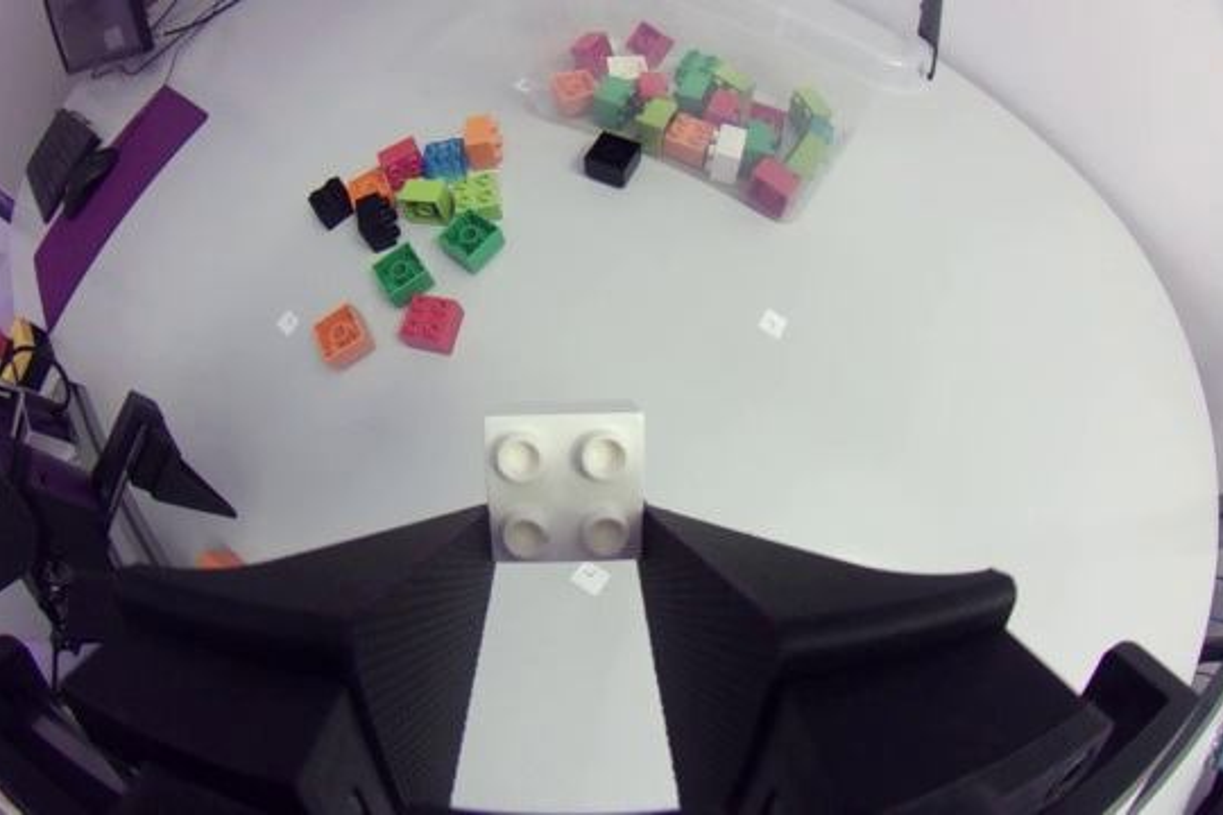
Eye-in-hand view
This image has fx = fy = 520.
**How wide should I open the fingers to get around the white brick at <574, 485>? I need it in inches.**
Approximately 1.2 inches

